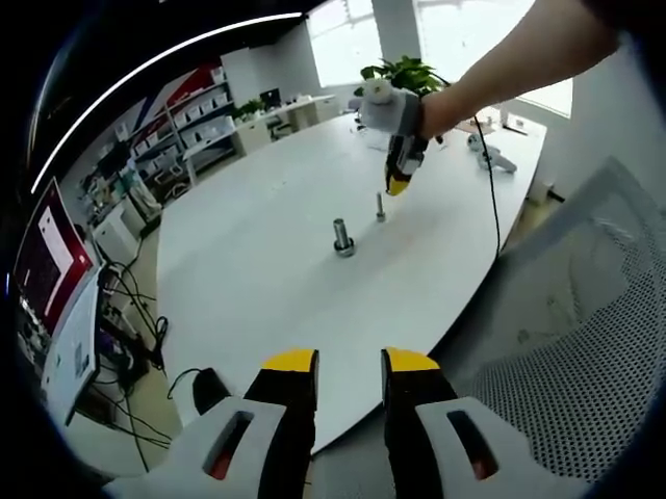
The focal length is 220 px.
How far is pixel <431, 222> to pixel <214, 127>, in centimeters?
approximately 362.3 cm
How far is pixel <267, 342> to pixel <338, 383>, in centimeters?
approximately 12.3 cm
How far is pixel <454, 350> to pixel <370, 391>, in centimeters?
approximately 12.1 cm
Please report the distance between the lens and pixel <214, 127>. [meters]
approximately 2.574 m
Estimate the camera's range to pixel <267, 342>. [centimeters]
approximately 29.3 cm
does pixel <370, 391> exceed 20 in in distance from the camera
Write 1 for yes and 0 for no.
0
